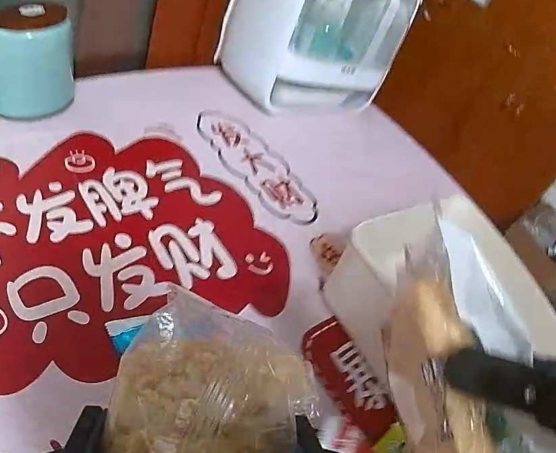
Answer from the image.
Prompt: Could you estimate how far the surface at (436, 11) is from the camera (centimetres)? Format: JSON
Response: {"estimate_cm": 176.8}

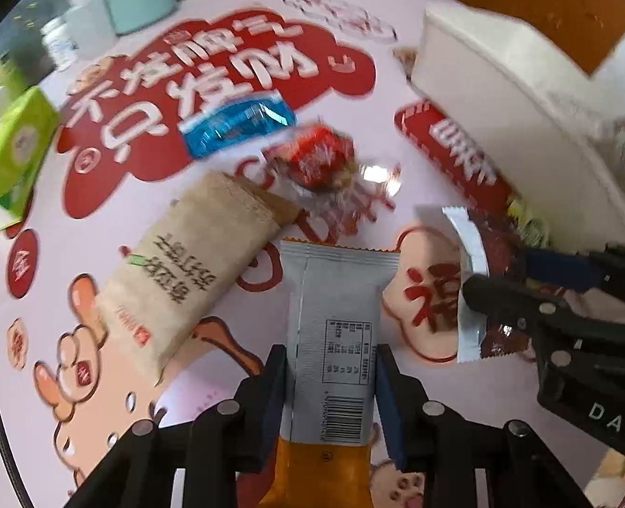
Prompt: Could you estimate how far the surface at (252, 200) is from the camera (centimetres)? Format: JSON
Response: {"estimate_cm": 16.3}

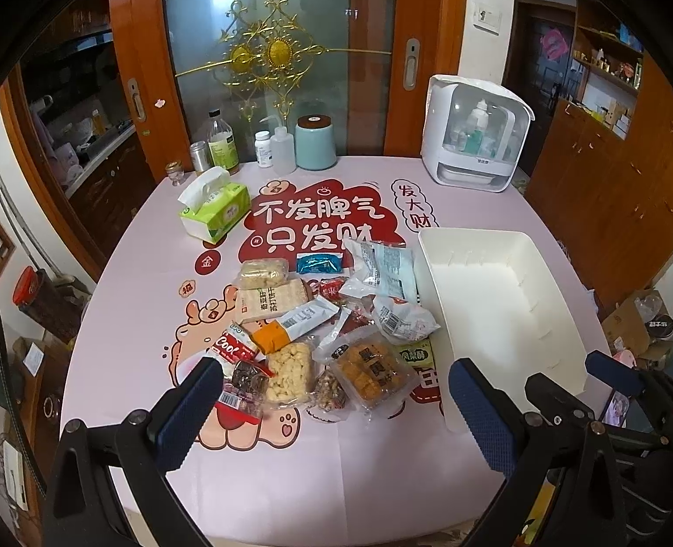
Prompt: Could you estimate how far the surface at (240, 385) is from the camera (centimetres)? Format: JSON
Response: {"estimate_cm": 31.5}

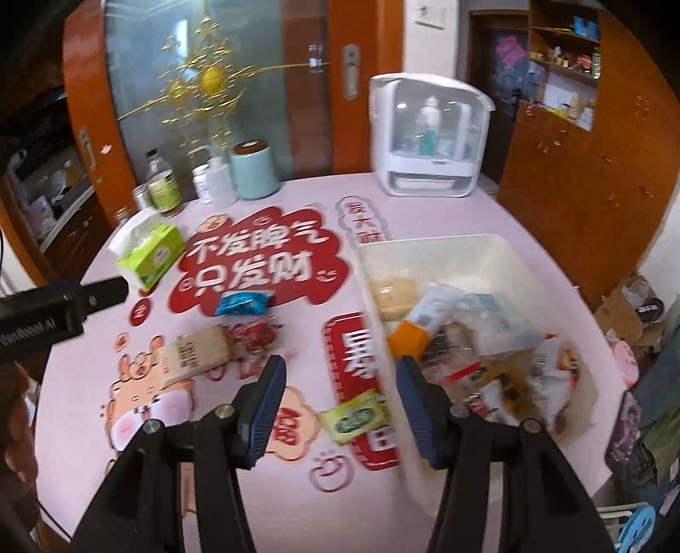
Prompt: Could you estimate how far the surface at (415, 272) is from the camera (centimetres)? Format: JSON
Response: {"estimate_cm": 37.5}

